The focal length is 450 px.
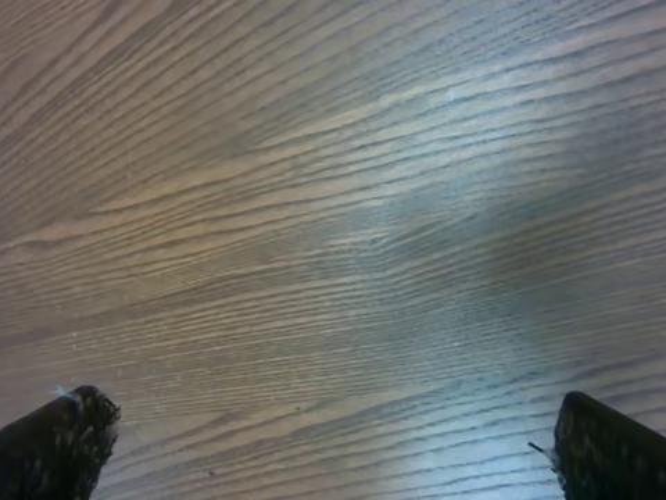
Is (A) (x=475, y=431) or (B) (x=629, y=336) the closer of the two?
(B) (x=629, y=336)

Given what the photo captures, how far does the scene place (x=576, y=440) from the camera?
0.286ft

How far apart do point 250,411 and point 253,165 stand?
16.5 cm

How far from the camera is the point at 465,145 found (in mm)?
232

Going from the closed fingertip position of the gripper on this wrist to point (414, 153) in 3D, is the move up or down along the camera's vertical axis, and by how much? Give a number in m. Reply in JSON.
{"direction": "up", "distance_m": 0.086}

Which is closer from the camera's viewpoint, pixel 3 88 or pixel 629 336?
pixel 629 336

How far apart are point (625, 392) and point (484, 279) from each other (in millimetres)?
90

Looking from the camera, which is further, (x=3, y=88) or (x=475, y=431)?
(x=3, y=88)

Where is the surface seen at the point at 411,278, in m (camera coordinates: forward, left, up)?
(0.254, -0.044, -0.016)

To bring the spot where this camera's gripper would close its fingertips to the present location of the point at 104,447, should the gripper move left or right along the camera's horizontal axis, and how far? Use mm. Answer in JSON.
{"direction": "left", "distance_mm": 47}

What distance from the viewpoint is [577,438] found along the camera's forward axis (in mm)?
87

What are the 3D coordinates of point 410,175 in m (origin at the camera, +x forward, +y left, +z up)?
(0.244, -0.042, 0.040)

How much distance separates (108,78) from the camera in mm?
300

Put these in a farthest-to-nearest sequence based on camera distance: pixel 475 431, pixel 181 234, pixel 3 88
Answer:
pixel 3 88, pixel 181 234, pixel 475 431

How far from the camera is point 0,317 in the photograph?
0.377m

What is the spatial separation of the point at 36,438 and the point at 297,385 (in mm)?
229

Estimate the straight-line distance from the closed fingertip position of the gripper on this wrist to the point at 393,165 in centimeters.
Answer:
17.5

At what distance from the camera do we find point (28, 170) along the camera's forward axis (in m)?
0.339

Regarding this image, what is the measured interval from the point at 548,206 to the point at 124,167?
0.267m

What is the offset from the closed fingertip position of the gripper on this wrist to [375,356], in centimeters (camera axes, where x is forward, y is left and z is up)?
(17.5, -2.4, -2.9)

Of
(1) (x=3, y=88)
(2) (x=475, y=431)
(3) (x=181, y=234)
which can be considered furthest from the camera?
(1) (x=3, y=88)

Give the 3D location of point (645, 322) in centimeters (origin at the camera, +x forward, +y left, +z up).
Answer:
(21.8, -15.4, -3.6)

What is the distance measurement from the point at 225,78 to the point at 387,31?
10.1 centimetres

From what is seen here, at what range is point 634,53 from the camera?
0.659ft

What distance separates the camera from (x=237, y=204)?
0.283 metres

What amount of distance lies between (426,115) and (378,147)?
0.031 metres

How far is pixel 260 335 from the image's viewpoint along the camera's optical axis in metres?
0.294
